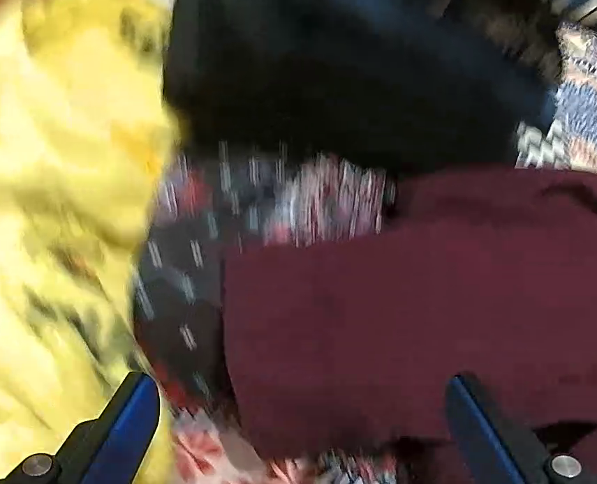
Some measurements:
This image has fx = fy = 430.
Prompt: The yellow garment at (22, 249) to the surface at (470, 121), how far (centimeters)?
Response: The distance is about 26.0 cm.

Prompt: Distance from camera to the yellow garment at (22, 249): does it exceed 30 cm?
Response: No

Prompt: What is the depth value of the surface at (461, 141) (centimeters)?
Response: It's roughly 24.8 cm from the lens.

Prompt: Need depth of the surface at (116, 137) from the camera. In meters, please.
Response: I'd estimate 0.213 m.

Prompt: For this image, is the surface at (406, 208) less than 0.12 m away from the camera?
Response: No

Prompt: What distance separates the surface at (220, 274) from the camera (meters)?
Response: The surface at (220, 274) sits about 0.201 m away.

